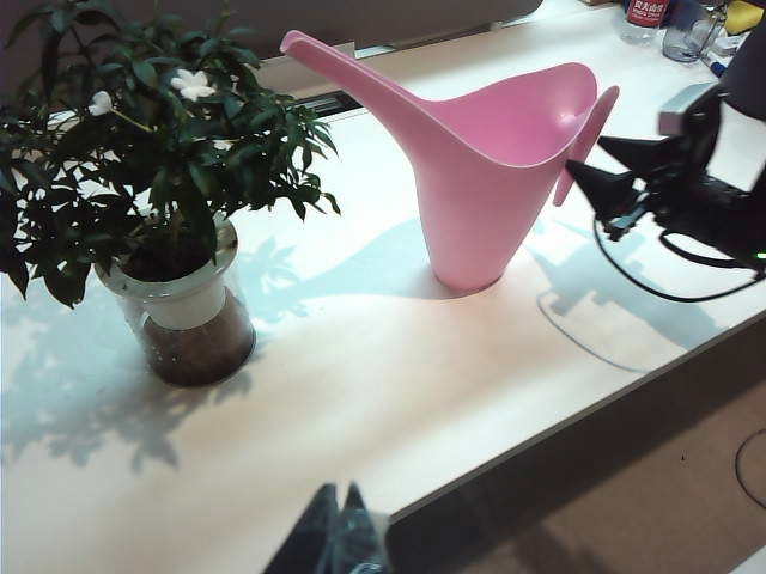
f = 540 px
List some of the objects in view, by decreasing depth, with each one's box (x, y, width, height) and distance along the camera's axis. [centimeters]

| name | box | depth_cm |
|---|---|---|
| clear glass mug | [662, 0, 65, 62] | 96.9 |
| pink watering can | [281, 31, 338, 260] | 43.5 |

